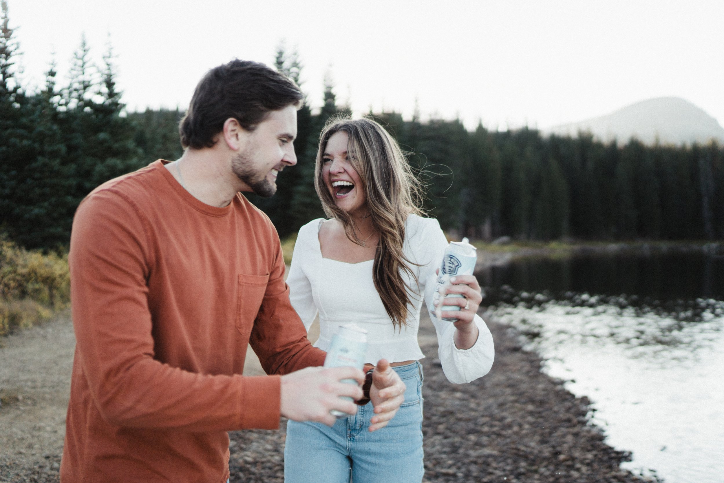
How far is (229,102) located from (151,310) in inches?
29.9

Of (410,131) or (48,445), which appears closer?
(48,445)

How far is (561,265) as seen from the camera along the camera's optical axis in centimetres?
3809

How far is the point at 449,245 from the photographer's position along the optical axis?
2.36 meters

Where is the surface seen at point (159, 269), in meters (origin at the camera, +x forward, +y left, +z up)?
(1.65, 0.65, -0.09)

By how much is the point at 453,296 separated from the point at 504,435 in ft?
19.9

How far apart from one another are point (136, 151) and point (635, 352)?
24.0 metres

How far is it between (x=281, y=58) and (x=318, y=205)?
11923mm

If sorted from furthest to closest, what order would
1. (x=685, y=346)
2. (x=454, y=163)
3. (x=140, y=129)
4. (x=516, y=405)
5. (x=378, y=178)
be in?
(x=454, y=163) > (x=140, y=129) > (x=685, y=346) > (x=516, y=405) > (x=378, y=178)

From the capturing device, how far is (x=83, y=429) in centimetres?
170

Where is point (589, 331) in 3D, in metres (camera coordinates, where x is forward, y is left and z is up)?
(15.35, -6.81, -2.70)

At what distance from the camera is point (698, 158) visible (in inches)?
2852

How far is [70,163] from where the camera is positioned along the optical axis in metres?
23.5

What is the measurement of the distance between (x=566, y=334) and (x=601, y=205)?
57.2m

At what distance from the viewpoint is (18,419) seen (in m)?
6.52

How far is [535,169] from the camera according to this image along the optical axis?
64.9 meters

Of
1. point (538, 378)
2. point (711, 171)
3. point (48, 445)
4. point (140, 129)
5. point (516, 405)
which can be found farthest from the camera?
point (711, 171)

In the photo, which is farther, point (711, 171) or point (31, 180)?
point (711, 171)

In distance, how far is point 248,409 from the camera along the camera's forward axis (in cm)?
143

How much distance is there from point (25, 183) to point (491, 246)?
4308cm

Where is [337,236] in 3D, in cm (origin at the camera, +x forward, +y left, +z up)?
(298, 14, 3)

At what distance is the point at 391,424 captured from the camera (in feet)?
8.18

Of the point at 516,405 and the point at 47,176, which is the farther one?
the point at 47,176
